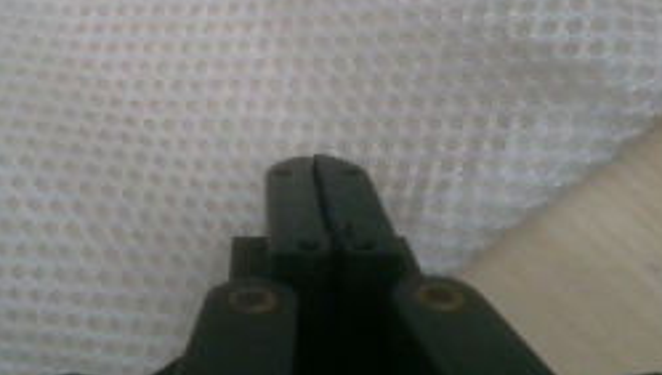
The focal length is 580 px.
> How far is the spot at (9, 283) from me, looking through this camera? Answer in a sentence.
That's 9.8 cm.
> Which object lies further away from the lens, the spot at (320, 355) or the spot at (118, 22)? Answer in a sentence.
That's the spot at (118, 22).
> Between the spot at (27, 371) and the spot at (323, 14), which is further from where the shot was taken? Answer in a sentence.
The spot at (323, 14) is farther.
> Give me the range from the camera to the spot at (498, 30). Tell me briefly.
About 11.4 cm.
